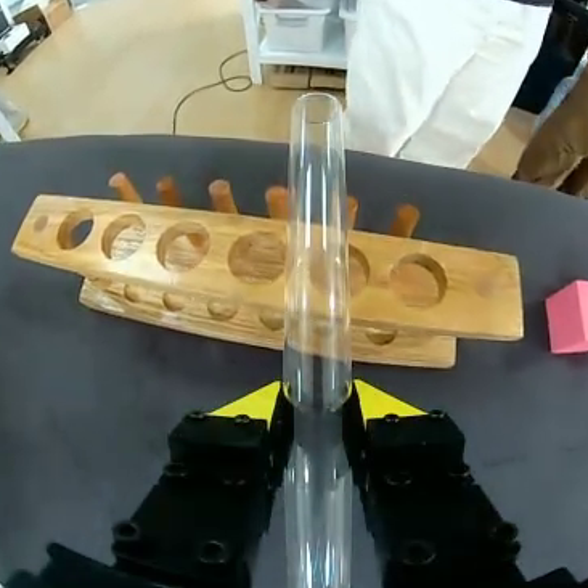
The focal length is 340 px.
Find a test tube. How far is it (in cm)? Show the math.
Position in the image: (318, 346)
Edge pixels: (283, 364), (351, 364)
Span in the image = 351 − 283 = 68 px
Actual span ≈ 1.9 cm
Depth = focal length × actual span ÷ span in the image = 340 × 1.9 ÷ 68 = 9.5 cm
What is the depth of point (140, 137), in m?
0.252
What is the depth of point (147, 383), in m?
0.176
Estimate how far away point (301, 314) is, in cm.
9.6
